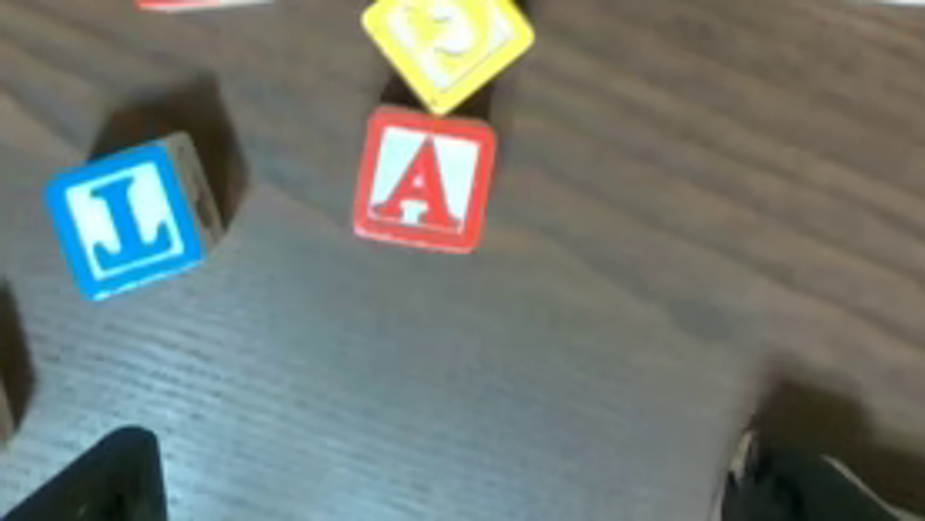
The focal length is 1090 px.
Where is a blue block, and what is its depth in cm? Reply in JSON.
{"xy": [118, 202], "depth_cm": 25.2}
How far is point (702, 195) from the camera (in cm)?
28.7
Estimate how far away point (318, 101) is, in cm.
28.2
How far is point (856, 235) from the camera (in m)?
0.289
